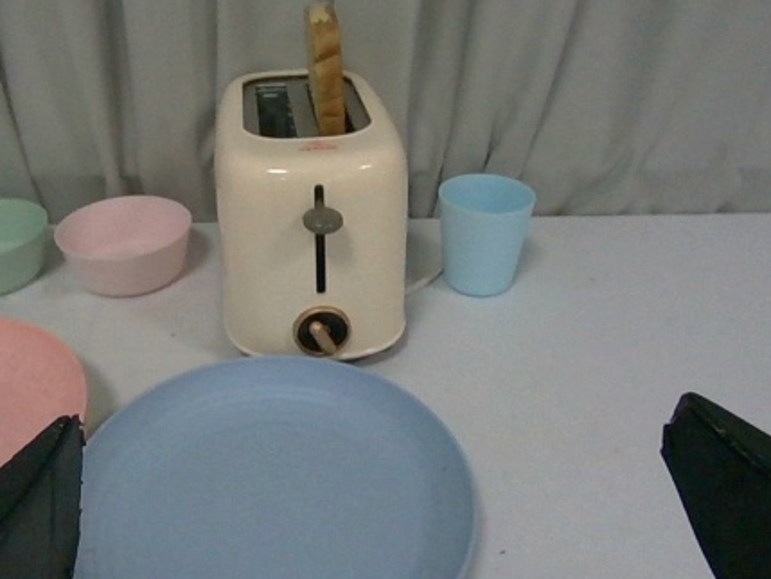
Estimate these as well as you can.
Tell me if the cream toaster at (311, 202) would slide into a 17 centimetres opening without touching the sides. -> yes
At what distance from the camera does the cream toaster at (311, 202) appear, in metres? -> roughly 0.450 metres
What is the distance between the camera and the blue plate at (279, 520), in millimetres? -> roughly 403 millimetres
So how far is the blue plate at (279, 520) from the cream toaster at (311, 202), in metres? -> roughly 0.190 metres
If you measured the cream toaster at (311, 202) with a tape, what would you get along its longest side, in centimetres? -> roughly 19.0 centimetres
